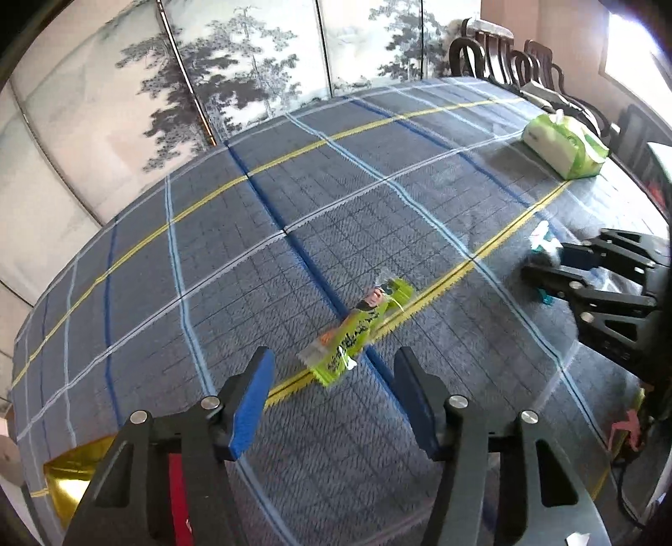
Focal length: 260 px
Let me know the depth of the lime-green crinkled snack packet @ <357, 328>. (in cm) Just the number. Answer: 14.2
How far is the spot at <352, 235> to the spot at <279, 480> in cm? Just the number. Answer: 17.6
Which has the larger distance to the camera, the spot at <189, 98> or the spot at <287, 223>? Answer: spot at <189, 98>
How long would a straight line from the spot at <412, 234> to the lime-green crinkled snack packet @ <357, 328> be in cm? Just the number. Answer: 9.1
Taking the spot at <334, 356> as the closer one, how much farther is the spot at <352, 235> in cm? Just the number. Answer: 5.4
